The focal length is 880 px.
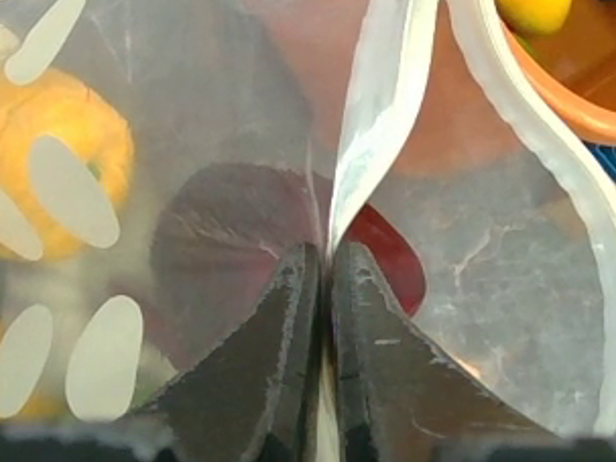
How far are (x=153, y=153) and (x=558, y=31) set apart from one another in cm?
38.3

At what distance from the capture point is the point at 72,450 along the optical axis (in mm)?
34

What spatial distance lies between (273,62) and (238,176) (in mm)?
21

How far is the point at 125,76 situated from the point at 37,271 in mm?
53

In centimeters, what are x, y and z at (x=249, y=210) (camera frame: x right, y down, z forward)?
(-1.0, -0.4, 15.5)

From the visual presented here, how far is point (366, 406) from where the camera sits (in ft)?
0.274

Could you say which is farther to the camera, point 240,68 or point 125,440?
point 240,68

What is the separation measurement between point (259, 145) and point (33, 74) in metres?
0.081

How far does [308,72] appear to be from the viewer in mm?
149

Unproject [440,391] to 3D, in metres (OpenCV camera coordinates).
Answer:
(0.013, 0.016, 0.087)

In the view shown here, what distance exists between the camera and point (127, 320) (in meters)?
0.180

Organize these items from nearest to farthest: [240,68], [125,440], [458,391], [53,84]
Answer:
[125,440], [458,391], [240,68], [53,84]

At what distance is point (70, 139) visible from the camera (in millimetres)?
198

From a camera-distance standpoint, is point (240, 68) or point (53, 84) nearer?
point (240, 68)

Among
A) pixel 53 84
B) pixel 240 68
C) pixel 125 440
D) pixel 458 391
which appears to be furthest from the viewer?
pixel 53 84

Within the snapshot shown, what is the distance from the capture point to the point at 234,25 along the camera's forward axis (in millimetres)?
167

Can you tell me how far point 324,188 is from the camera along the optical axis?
0.137 m

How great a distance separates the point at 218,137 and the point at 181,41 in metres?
0.026

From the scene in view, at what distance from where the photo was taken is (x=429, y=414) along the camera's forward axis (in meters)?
0.081

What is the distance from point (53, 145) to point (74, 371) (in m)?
0.051

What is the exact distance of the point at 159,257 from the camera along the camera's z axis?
0.576ft

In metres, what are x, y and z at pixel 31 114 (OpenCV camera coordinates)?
(-0.065, -0.028, 0.207)
